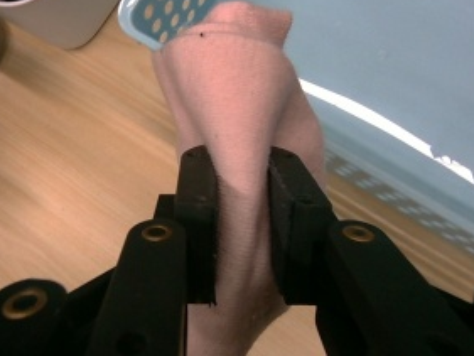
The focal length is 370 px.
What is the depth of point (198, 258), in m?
0.077
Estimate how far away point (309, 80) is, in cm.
27.6
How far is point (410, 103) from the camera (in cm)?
26.3
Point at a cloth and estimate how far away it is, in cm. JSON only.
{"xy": [242, 112], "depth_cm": 9.4}
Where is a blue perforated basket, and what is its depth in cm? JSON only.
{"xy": [425, 44], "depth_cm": 26.9}
